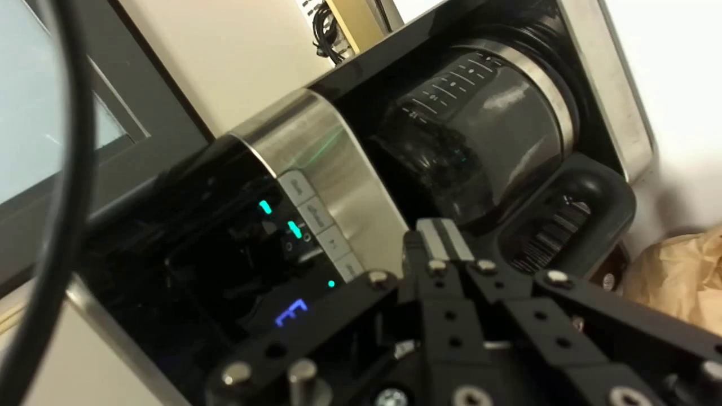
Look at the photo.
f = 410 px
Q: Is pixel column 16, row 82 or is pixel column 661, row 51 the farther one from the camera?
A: pixel column 16, row 82
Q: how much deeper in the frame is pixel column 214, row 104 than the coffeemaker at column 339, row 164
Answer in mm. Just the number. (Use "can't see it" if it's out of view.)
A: 335
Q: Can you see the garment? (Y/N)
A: N.
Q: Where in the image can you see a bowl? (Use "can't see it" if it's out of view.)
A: can't see it
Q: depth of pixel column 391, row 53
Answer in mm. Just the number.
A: 286
